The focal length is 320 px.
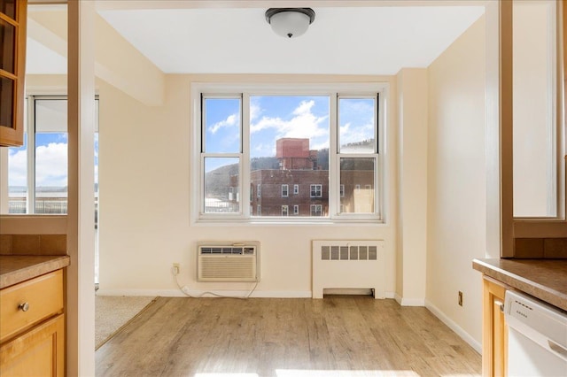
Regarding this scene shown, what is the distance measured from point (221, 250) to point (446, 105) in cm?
269

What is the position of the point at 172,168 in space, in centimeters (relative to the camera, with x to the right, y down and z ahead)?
(-126, -23, 363)

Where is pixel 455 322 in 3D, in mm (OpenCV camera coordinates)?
(1484, 1156, 2768)

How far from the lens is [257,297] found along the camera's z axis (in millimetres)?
3590

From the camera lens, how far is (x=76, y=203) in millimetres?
1497

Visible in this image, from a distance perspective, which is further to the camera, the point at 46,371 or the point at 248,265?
the point at 248,265

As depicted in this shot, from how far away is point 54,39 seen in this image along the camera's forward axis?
2.02 metres

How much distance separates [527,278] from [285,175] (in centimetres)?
283

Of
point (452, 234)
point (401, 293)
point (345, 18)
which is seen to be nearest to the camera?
point (345, 18)

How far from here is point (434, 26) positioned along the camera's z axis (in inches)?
98.8

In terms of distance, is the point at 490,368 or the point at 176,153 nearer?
the point at 490,368

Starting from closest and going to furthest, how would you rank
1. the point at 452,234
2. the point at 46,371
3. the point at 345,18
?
the point at 46,371 < the point at 345,18 < the point at 452,234

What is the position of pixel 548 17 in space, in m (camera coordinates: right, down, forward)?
(1.29, -0.84, 1.57)

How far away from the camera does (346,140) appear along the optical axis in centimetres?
381

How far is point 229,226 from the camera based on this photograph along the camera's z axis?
143 inches

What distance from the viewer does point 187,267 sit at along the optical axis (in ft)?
11.9

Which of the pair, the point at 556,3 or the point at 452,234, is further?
the point at 452,234

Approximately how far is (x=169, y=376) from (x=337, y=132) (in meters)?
2.89

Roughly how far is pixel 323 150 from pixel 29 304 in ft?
10.2

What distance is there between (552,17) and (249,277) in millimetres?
3183

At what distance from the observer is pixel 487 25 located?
160cm

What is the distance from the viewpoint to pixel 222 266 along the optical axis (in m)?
3.56

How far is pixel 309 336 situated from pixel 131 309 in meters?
1.84
